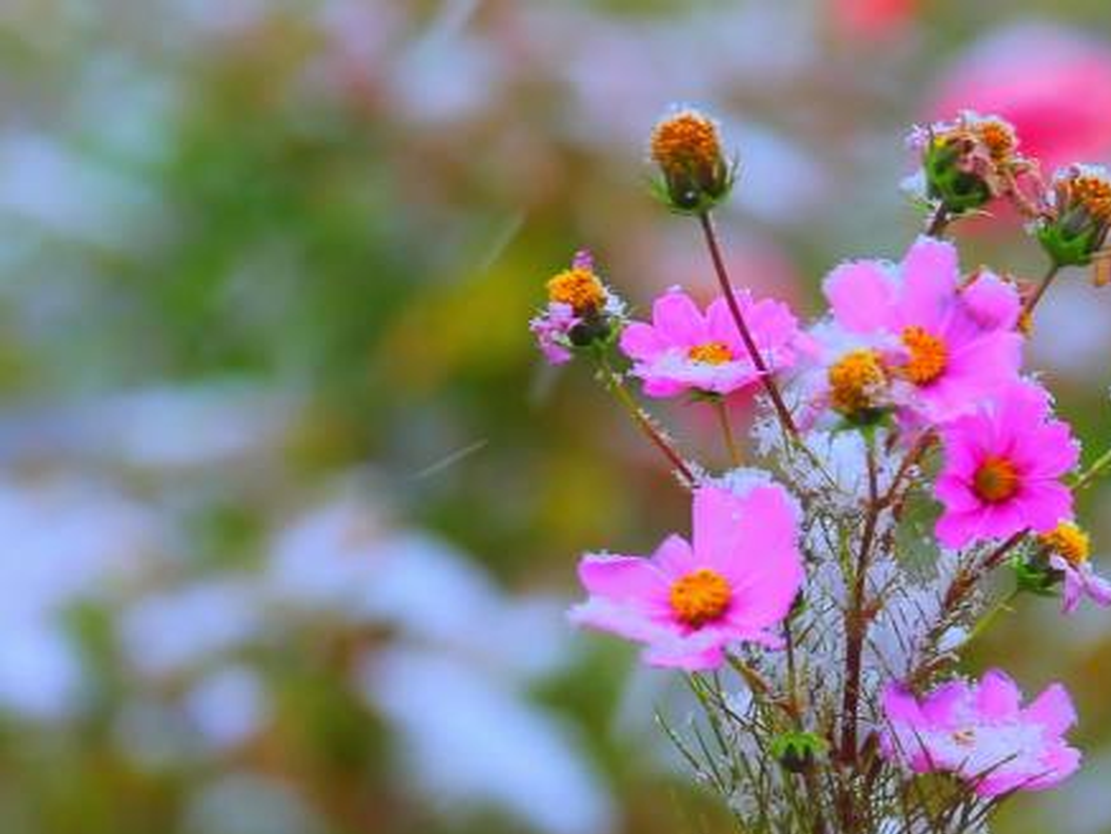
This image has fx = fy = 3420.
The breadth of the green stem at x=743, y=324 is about 0.002 m.
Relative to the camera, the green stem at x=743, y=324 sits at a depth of 0.862 m.
